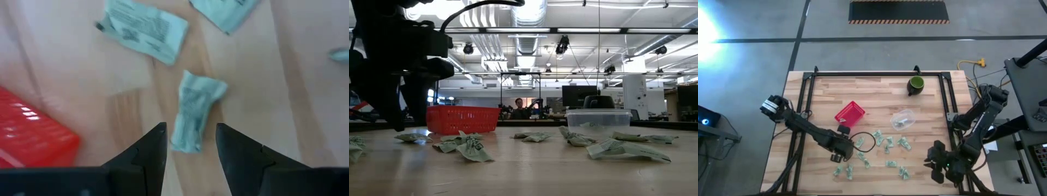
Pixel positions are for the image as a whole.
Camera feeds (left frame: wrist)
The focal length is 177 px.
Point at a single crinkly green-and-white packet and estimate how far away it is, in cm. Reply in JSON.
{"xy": [194, 111], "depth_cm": 12.2}
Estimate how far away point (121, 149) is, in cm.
14.1
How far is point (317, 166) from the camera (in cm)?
11.6
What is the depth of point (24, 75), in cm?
14.8
